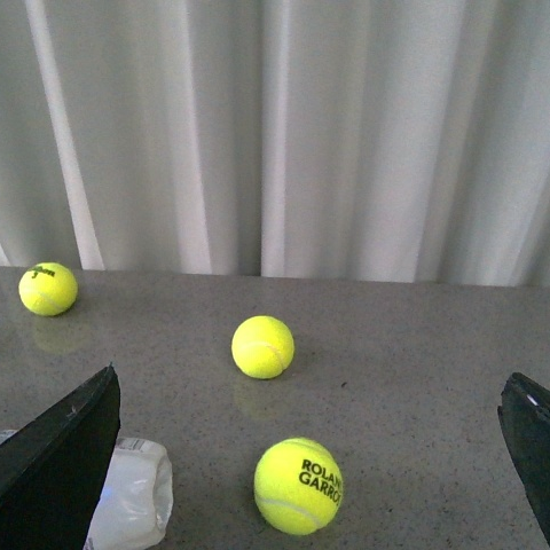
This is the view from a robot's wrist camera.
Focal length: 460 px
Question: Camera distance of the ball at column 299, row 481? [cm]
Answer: 32.7 cm

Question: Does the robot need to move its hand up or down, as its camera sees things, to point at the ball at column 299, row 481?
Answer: Down

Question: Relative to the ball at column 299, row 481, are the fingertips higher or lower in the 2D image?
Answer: Higher

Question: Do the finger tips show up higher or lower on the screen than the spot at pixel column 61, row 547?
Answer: Higher

